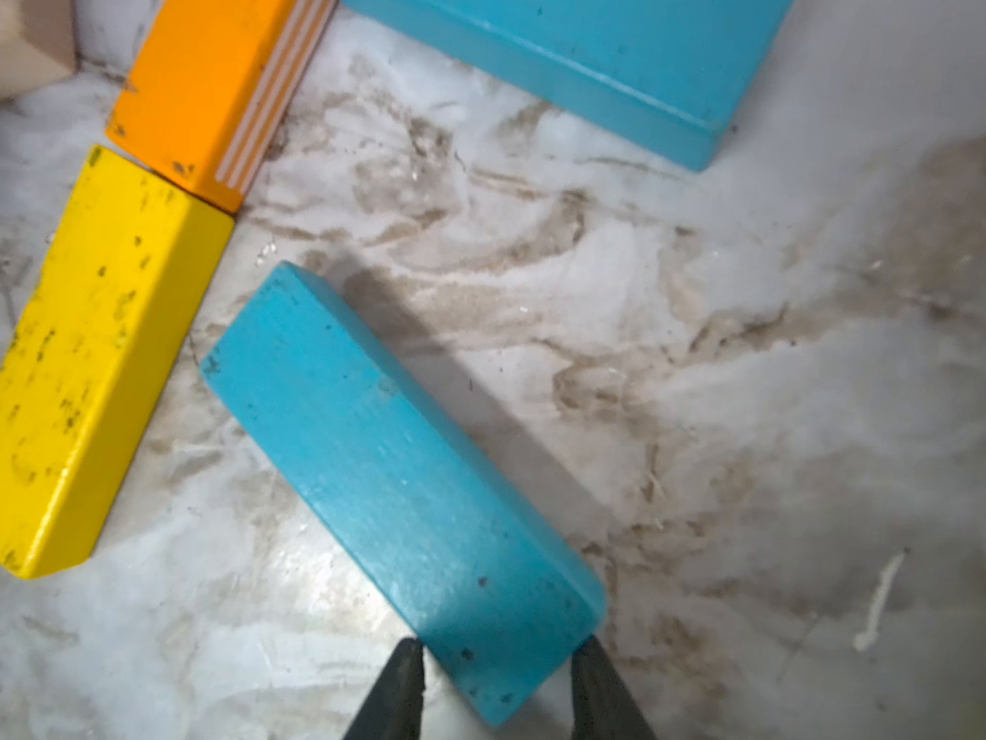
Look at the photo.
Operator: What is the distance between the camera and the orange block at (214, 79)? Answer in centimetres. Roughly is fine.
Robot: Its depth is about 10 centimetres.
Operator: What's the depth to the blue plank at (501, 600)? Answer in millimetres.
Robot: 86 millimetres.
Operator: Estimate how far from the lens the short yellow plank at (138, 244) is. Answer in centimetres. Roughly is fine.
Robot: It's 10 centimetres away.
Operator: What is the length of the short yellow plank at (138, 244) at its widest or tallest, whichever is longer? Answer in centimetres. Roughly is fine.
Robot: About 9 centimetres.
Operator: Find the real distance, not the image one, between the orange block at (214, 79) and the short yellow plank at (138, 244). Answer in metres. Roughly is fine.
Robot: Straight line: 0.04 metres.
